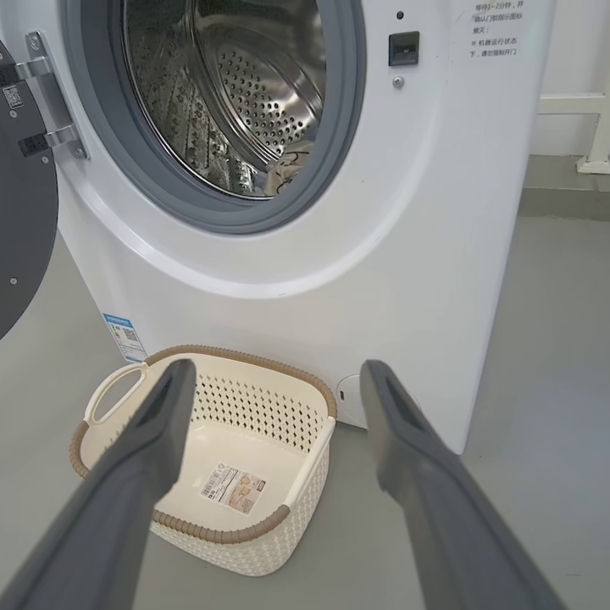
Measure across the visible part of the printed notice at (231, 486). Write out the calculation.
Real size ≈ 6.9 cm
Endpoints: (209, 478), (258, 498)
Apparent size = sqrt((258 - 209)^2 + (498 - 478)^2) = 53 px
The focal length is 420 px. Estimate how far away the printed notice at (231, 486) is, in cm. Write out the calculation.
Depth = focal length * real size / apparent size = 420 * 6.9 / 53 = 54.7 cm
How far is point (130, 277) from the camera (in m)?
0.58
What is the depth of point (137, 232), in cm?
53.5
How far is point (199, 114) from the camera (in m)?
0.67
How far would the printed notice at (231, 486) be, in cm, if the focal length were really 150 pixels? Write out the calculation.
Depth = focal length * real size / apparent size = 150 * 6.9 / 53 = 19.5 cm
